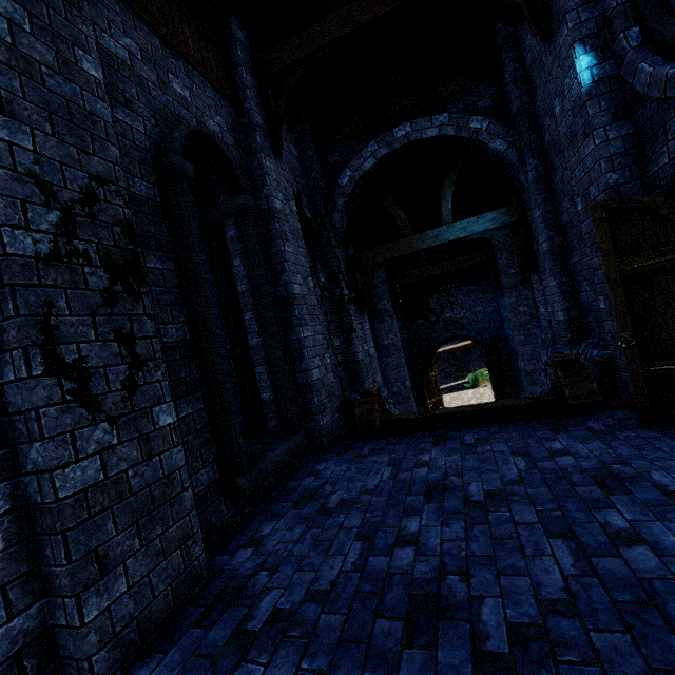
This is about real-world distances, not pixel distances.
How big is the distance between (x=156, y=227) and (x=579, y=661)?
14.7 ft

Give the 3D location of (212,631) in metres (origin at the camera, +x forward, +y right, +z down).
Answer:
(2.28, -0.84, 1.98)

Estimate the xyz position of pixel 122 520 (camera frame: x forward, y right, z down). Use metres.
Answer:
(2.29, -1.46, 1.24)

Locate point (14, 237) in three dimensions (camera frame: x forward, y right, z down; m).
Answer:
(2.05, -1.96, -0.61)

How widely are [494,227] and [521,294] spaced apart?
5654mm

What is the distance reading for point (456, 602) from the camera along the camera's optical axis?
81.7 inches

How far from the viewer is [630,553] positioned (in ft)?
7.07

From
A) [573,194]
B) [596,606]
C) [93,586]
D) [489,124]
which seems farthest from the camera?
[489,124]

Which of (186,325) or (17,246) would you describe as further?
(186,325)

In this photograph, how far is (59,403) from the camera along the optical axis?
82.2 inches

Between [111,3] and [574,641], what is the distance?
6.47 metres

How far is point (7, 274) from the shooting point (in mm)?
2002

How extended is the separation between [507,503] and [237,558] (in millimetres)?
2468

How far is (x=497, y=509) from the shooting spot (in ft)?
9.59

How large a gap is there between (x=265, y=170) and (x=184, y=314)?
330cm

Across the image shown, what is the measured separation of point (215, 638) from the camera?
221 cm

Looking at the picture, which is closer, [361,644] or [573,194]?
[361,644]

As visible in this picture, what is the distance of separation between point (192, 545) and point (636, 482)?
12.4 feet

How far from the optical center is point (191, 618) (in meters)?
2.44

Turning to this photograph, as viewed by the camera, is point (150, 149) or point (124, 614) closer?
point (124, 614)

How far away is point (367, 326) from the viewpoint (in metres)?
9.87

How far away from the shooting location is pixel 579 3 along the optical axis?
4.13 meters

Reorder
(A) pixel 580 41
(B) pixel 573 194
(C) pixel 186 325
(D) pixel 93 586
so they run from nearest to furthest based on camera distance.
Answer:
(D) pixel 93 586 → (C) pixel 186 325 → (A) pixel 580 41 → (B) pixel 573 194
